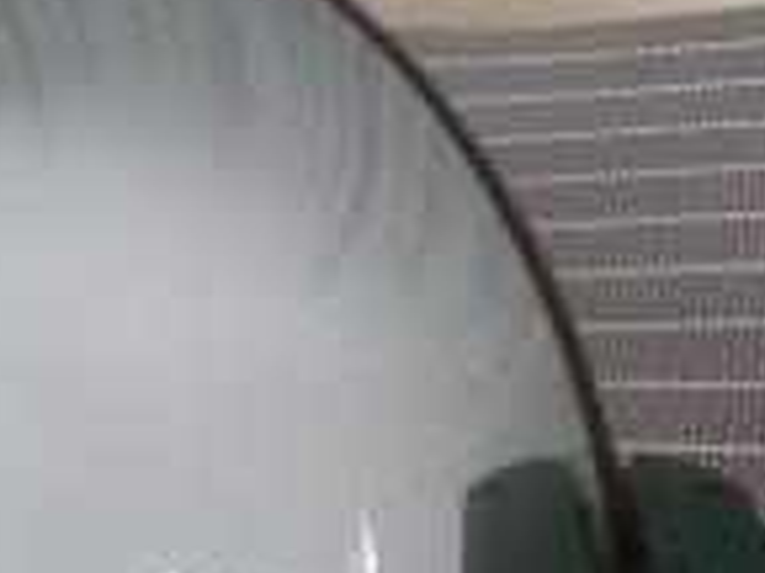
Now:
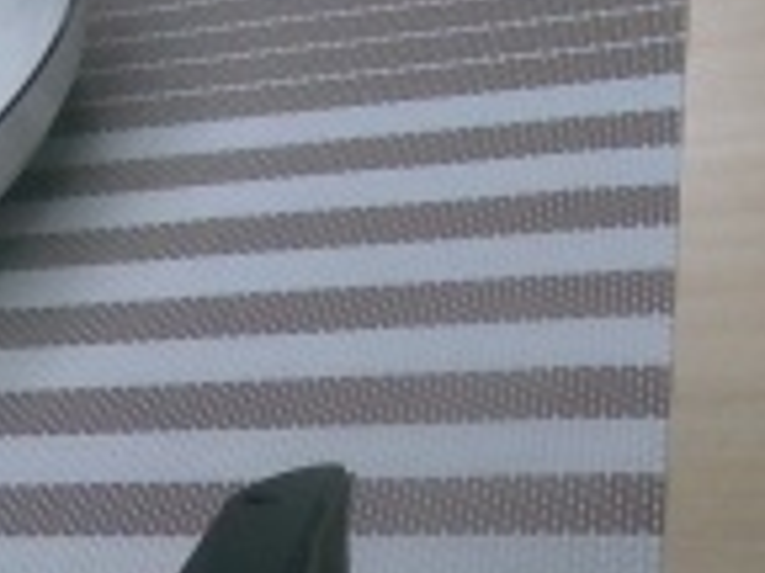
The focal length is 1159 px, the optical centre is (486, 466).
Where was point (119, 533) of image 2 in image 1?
out of view
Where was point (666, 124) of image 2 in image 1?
out of view
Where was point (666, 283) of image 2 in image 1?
out of view
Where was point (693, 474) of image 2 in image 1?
out of view
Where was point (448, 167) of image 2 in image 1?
out of view
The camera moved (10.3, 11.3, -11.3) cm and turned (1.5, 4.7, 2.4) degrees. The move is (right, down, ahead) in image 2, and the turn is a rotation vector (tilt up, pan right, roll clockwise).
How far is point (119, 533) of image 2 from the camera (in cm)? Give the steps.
Same point in image 1: out of view, so can't triangulate
Estimated depth ~ 20.6 cm
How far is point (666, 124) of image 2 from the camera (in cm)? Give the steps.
Same point in image 1: out of view, so can't triangulate
Estimated depth ~ 23.8 cm
